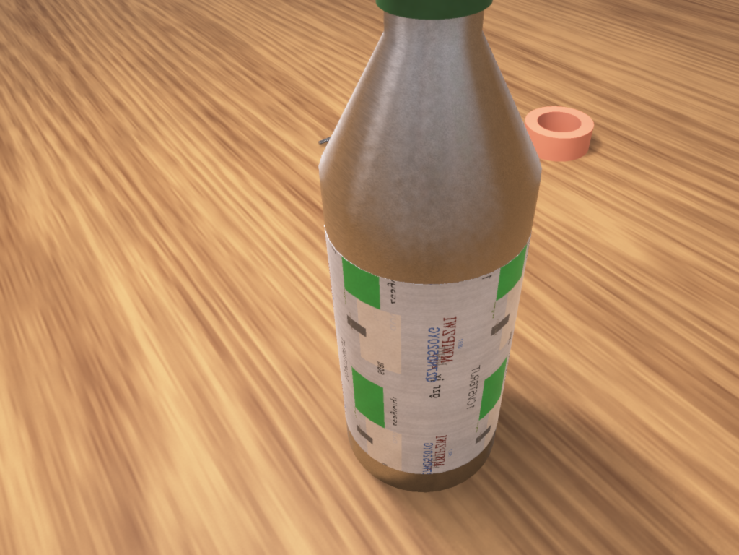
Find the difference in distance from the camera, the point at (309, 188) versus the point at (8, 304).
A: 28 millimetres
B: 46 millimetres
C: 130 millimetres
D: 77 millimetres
D
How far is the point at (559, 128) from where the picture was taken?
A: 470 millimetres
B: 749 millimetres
A
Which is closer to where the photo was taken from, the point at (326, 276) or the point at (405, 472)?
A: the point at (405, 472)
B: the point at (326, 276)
A
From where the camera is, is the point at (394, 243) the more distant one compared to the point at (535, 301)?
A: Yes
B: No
B
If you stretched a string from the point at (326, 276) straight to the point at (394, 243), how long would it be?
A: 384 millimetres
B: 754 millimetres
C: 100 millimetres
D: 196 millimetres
D
